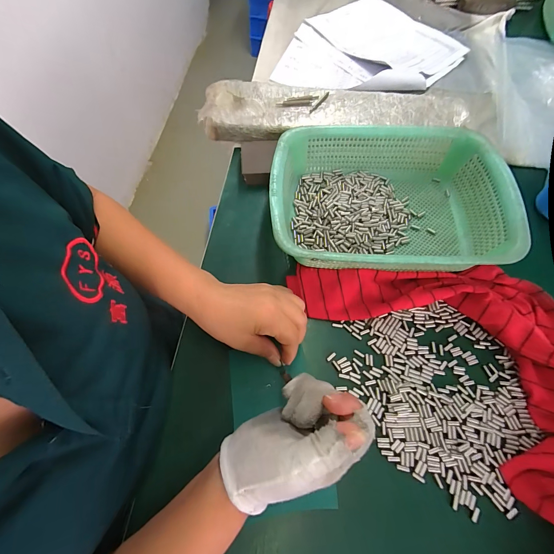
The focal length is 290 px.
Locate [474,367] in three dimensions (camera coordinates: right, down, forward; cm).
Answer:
(23.8, 11.0, 34.6)

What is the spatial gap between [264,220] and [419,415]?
320mm

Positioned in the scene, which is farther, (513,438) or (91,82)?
(91,82)

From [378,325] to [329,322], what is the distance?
6.2 centimetres

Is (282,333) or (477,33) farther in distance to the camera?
(477,33)

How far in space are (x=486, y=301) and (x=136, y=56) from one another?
156.2 cm

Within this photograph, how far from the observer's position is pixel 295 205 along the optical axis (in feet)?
1.423

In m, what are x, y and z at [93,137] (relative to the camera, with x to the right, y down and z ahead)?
(-0.892, -0.678, 1.390)

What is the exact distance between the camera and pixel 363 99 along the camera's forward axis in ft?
1.609

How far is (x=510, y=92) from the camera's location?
22.05 inches

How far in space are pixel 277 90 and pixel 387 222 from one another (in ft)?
1.004

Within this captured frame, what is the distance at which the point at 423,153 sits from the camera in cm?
43.5

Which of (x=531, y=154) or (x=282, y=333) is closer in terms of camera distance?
(x=282, y=333)

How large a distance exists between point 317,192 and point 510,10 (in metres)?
0.695

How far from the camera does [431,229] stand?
1.374 feet

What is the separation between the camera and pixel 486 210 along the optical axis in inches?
15.04

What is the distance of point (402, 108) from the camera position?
48.8 centimetres

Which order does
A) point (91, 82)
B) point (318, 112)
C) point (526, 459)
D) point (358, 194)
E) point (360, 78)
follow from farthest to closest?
point (91, 82)
point (360, 78)
point (318, 112)
point (358, 194)
point (526, 459)

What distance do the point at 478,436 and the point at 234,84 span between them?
617 millimetres

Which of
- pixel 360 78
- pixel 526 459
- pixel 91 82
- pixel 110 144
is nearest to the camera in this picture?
pixel 526 459

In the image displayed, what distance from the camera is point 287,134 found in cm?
40.4

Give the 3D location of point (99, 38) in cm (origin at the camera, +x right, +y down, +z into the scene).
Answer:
(-69.2, -93.3, 111.8)

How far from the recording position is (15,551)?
0.516 feet
